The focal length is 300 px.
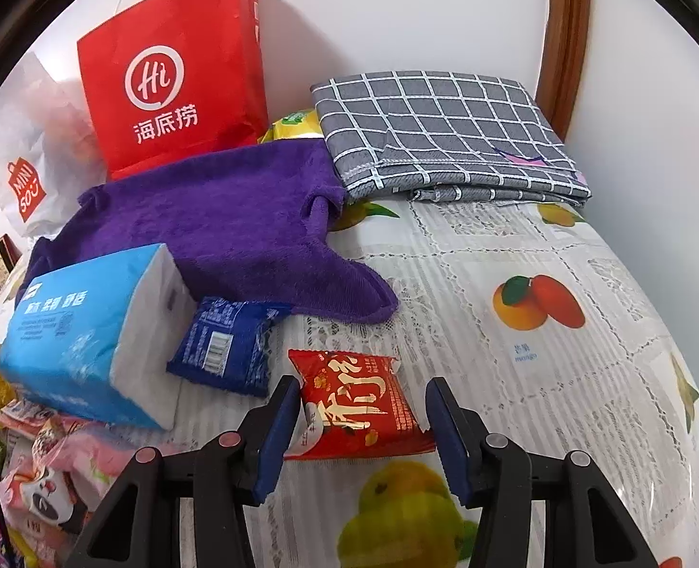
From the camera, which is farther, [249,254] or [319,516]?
[249,254]

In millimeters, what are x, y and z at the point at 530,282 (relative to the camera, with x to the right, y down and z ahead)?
(135, -4, 192)

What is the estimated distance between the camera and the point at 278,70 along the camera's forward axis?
1.106 feet

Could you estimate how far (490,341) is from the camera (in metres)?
0.157

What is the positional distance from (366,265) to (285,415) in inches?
4.78

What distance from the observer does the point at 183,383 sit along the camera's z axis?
143 mm

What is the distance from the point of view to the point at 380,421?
0.093m

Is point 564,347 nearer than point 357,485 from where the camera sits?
No

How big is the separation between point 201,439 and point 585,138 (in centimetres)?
61.2

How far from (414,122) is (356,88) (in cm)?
9.4

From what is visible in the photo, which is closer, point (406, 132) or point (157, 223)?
point (157, 223)

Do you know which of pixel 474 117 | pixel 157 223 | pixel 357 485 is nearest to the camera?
pixel 357 485

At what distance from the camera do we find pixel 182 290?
6.34 inches

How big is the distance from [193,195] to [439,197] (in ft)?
0.851

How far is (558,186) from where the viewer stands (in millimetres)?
274

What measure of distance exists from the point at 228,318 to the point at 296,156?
216 millimetres

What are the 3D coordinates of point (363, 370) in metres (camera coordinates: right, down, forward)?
(0.006, 0.035, 0.117)

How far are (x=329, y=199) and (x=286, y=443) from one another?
166 millimetres

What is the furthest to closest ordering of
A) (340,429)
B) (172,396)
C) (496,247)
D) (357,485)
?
1. (496,247)
2. (172,396)
3. (357,485)
4. (340,429)

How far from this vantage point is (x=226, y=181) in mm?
304

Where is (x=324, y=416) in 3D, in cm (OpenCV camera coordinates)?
(-0.9, 4.3, 8.9)

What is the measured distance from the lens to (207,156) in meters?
0.301

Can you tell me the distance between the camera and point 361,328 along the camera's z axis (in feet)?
0.549
